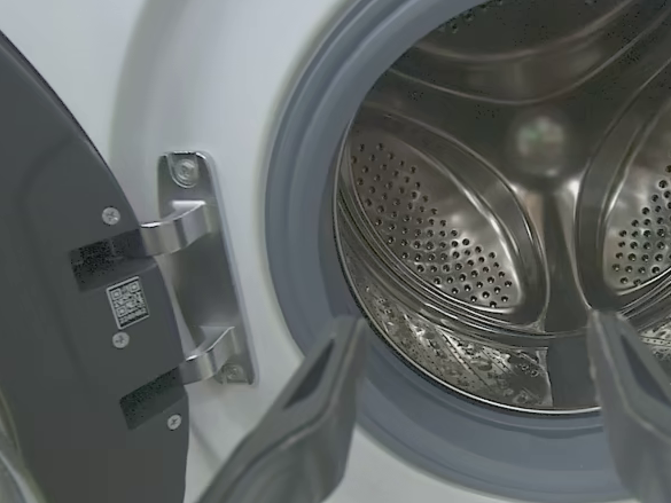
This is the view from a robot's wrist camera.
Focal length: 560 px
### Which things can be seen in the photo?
Metal drum, grey rubber seal, open door, metal hinge, screws, QR code sticker, gripper fingers

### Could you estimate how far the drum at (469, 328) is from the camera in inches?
28.9 inches

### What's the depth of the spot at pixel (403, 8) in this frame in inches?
10.6 inches

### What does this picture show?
A robot's or hand-held gripper's two grey fingers reach towards the empty metal drum of a white front-loading washing machine with its door open.

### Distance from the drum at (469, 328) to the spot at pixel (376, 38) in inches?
20.6 inches

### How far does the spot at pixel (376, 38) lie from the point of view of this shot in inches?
10.9 inches

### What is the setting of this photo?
The front of an open washing machine

